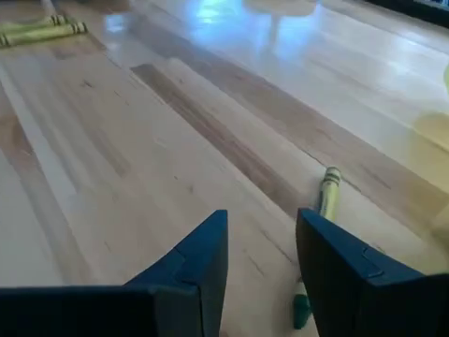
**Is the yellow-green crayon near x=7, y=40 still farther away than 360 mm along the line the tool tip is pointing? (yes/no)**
No.

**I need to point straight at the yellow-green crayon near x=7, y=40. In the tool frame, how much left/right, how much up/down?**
It's 20.6 cm left and 6.8 cm up in the gripper's frame.

